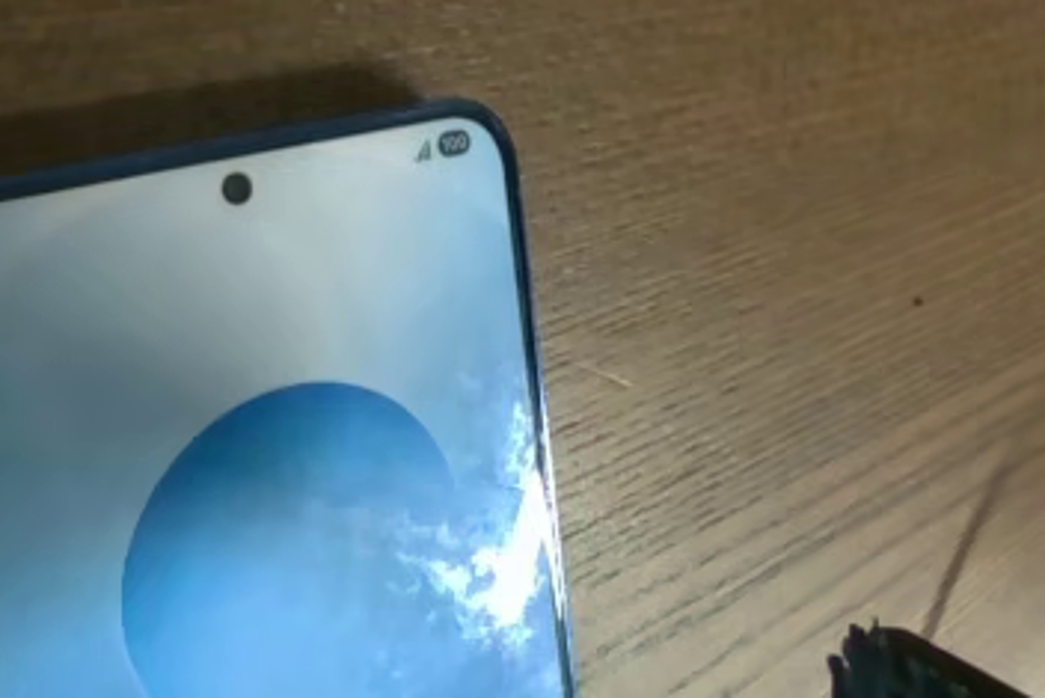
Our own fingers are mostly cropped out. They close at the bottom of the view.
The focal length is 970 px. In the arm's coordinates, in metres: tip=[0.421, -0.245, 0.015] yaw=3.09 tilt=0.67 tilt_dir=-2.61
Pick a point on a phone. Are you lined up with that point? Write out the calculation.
Phone: pixel (200, 334)
Where the gripper would land if it went straight down: (324, 618)
Gap right in the picture ≈ -0.014 m
Gap up in the picture ≈ 0.032 m
Picture right, in the arm's axes = (cos(yaw), sin(yaw)) = (cos(3.09), sin(3.09)) = (-0.999, 0.052)
Picture up, in the arm's axes = (-sin(yaw), cos(yaw)) = (-0.052, -0.999)
Move = gap right · picture right + gap up · picture up = -0.014 · (-0.999, 0.052) + 0.032 · (-0.052, -0.999) = (0.012, -0.033) m
New position = tip + move = (0.421, -0.245) + (0.012, -0.033) = (0.433, -0.278) m
Distance to move = √(0.012² + (-0.033)²) = 0.035 m
Lined up (within 0.02 m)? 0.035 ≥ 0.02, so no
